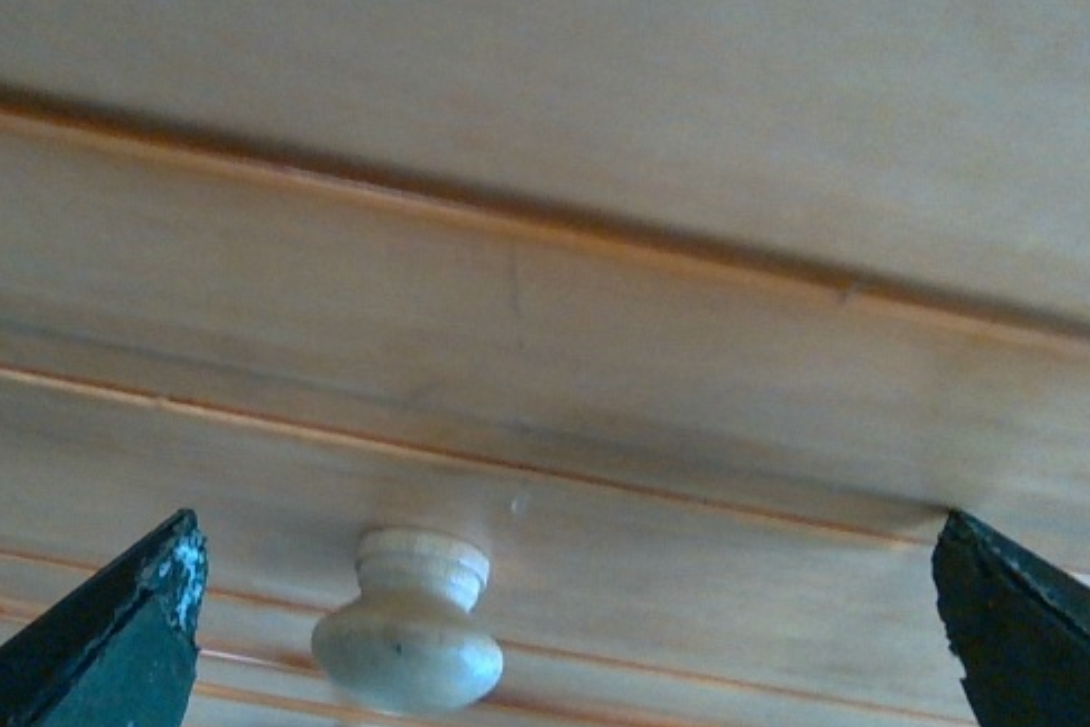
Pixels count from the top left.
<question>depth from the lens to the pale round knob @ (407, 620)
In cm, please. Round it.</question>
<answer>11 centimetres, roughly.</answer>
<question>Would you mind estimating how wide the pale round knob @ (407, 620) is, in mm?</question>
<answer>Somewhere near 19 millimetres.</answer>
